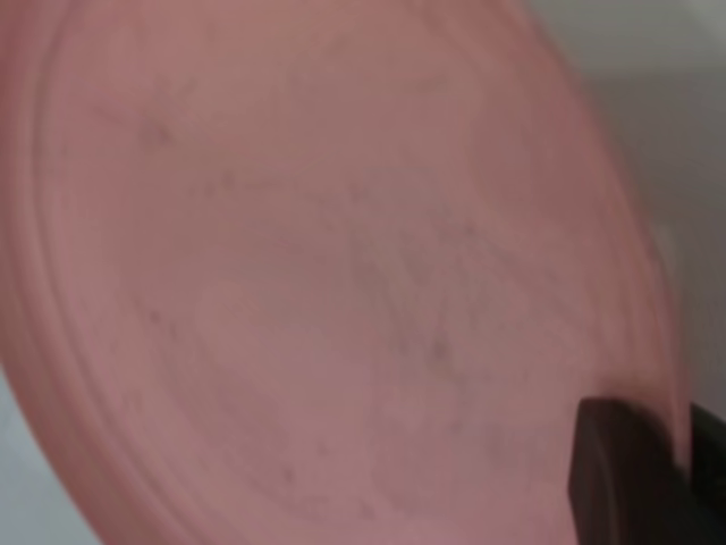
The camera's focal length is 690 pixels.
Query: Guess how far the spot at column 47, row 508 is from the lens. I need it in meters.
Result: 0.374
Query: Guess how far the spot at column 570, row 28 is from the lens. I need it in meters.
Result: 0.146
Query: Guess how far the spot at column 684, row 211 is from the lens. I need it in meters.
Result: 0.133
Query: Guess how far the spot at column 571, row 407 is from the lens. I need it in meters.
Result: 0.132
